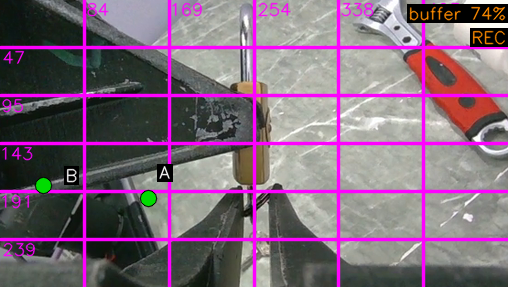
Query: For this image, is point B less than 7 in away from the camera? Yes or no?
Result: Yes.
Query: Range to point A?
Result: Around 19.3 in.
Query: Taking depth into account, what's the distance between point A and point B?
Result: Around 15.6 in.
